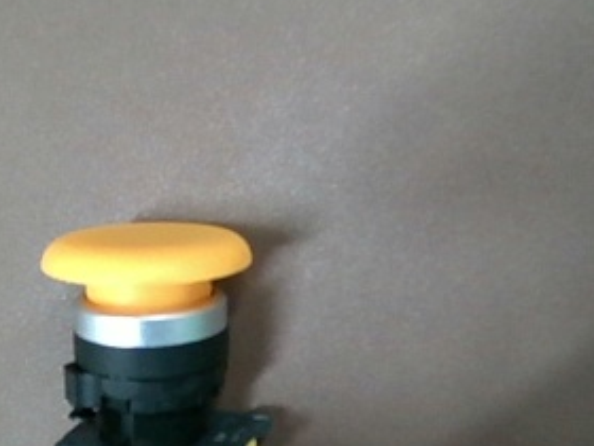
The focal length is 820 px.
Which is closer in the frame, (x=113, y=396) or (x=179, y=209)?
(x=113, y=396)

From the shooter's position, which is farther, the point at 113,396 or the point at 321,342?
the point at 321,342

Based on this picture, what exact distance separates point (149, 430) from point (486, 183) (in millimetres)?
79

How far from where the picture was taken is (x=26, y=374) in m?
0.19

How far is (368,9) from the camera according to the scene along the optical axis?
16.3 cm

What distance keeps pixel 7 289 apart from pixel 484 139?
0.11 metres

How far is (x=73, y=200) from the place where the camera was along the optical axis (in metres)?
0.18

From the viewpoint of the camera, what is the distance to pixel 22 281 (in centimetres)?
18.5

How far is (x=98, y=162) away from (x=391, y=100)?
0.212 ft

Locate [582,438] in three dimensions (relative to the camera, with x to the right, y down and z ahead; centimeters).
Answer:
(5.5, 4.1, 15.8)

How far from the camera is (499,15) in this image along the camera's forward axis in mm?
158

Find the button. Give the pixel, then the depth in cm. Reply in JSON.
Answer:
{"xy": [147, 406], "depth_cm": 14.7}

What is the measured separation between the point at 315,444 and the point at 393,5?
9.0cm

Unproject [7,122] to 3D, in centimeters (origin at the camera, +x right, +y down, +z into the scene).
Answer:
(-6.6, -2.3, 18.3)

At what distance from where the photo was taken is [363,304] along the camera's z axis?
0.17 metres

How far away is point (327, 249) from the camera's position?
168 millimetres

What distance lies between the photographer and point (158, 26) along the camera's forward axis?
0.570ft
